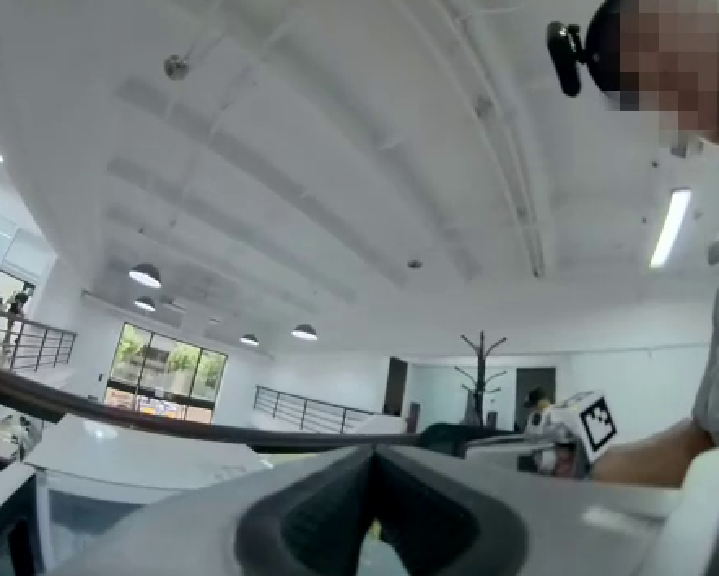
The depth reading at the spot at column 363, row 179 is 3.29 metres.
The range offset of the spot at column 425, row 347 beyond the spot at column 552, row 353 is 1.36 metres.
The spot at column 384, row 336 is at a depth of 5.23 metres.
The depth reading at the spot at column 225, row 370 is 6.09 metres.
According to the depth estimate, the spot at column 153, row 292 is 5.18 metres from the camera.
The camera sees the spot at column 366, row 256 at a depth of 4.59 metres.
